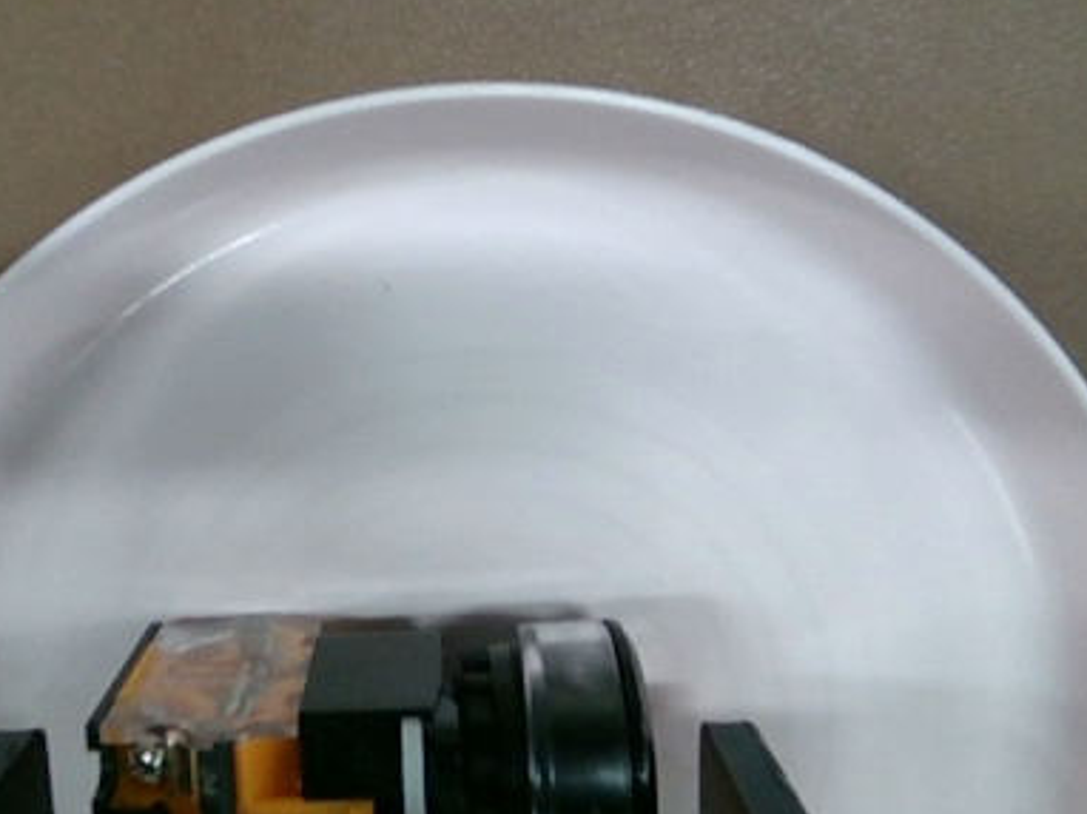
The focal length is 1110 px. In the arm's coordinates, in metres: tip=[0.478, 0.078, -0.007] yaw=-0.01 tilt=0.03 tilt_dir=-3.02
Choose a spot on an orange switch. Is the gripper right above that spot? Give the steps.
Orange switch: pixel (371, 784)
Going straight down, the gripper lands at: (374, 747)
Offset right in the picture ≈ 0.003 m
Offset up in the picture ≈ 0.014 m (measured parallel to the ground, though from here the point appears below the landing spot)
Picture right, in the arm's axes = (cos(yaw), sin(yaw)) = (cos(-0.01), sin(-0.01)) = (1.000, -0.010)
Picture up, in the arm's axes = (-sin(yaw), cos(yaw)) = (0.010, 1.000)
Move = offset right × picture right + offset up × picture up = 0.003 × (1.000, -0.010) + 0.014 × (0.010, 1.000) = (0.003, 0.014) m
Goal = tip + move = (0.478, 0.078) + (0.003, 0.014) = (0.481, 0.092) m
Distance to move = √(0.003² + 0.014²) = 0.014 m
Lined up (within 0.02 m)? 0.014 < 0.02, so yes
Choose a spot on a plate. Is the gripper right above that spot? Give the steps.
Plate: pixel (499, 371)
Going straight down, the gripper lands at: (374, 747)
Offset right in the picture ≈ 0.019 m
Offset up in the picture ≈ 0.057 m
Picture right, in the arm's axes = (cos(yaw), sin(yaw)) = (cos(-0.01), sin(-0.01)) = (1.000, -0.010)
Picture up, in the arm's axes = (-sin(yaw), cos(yaw)) = (0.010, 1.000)
Move = offset right × picture right + offset up × picture up = 0.019 × (1.000, -0.010) + 0.057 × (0.010, 1.000) = (0.020, 0.057) m
Goal = tip + move = (0.478, 0.078) + (0.020, 0.057) = (0.498, 0.135) m
Distance to move = √(0.020² + 0.057²) = 0.060 m
Lined up (within 0.02 m)? 0.060 ≥ 0.02, so no
